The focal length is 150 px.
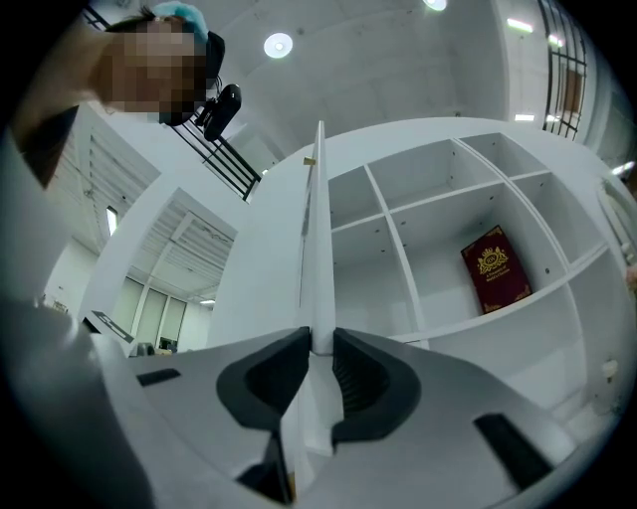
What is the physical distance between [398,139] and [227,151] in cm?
256.2

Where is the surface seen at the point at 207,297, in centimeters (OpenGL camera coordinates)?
(-396.2, -153.1, -446.1)

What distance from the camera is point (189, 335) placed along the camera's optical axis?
4457mm

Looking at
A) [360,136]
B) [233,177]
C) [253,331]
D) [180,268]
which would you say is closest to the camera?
[253,331]

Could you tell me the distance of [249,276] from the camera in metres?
1.047

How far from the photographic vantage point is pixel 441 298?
41.9 centimetres

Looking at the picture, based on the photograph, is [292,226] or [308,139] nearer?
[292,226]

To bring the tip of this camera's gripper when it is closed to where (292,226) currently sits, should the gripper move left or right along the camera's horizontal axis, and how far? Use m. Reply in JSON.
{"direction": "left", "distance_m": 0.199}

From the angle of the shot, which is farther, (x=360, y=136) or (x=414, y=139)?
(x=360, y=136)

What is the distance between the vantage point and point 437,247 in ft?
1.649

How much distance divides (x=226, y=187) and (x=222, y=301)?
1357 mm

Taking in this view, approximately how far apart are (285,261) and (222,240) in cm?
178.0

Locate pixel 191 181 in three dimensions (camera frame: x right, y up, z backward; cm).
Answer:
(-131.4, 74.7, -116.9)

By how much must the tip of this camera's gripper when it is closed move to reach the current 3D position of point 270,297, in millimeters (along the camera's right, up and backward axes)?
(-284, -201, -728)

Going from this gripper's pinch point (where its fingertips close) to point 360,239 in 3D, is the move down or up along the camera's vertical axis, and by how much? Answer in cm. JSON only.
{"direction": "up", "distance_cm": 10.4}

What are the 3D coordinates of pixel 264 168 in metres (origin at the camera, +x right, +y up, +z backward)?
(-1.537, 2.364, -3.667)

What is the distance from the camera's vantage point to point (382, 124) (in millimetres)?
1311

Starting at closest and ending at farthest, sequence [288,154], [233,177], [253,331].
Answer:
[253,331]
[233,177]
[288,154]

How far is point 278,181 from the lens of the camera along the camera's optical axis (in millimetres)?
1794

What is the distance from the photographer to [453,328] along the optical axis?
208 millimetres

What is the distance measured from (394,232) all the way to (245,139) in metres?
4.200

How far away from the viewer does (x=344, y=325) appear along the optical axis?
0.539m

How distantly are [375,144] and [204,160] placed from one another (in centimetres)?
215.4

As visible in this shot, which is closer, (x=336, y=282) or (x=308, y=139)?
(x=336, y=282)

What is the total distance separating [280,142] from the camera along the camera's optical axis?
3.256m

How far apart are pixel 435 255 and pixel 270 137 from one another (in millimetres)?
4075

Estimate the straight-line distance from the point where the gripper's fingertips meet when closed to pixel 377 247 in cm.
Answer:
48.5
